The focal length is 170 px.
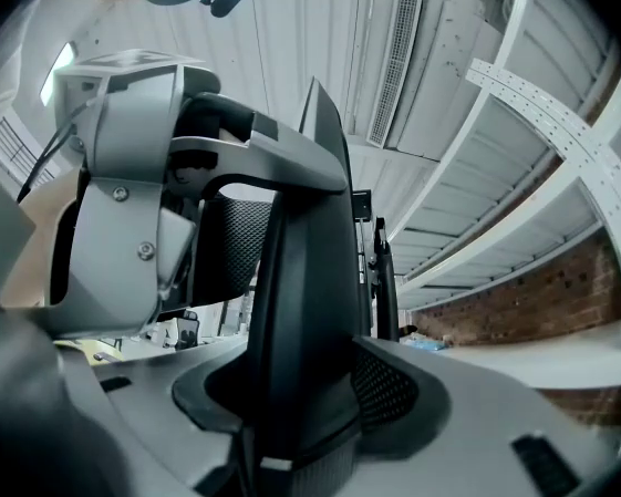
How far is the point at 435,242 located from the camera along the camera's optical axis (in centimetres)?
120.8

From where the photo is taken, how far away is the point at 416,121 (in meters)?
0.981

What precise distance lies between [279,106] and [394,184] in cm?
157.2

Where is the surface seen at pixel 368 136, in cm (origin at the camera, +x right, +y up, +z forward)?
(50.3, 98.4, 128.0)

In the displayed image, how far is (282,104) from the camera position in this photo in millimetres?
1253

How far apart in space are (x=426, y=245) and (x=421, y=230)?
25.2 cm

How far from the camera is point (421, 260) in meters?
1.524

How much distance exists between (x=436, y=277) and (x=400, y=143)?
45.19 inches

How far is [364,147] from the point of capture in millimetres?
1379

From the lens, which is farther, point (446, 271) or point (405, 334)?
point (405, 334)

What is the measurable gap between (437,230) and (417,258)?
1.581ft

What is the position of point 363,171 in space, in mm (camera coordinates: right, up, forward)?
(625, 918, 1836)

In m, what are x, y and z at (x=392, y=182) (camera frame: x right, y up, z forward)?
(1.024, 0.840, 1.909)

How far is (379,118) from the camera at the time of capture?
43.60 inches

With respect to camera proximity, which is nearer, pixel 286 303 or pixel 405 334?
pixel 286 303

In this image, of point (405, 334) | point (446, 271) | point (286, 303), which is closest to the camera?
point (286, 303)

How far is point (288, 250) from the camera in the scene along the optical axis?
0.096 m

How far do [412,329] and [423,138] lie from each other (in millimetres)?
1735

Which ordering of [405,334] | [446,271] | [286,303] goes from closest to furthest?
[286,303]
[446,271]
[405,334]

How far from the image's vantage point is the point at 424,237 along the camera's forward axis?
116.0 centimetres

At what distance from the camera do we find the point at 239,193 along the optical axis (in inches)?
90.58

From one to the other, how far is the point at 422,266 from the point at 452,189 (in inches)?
42.70
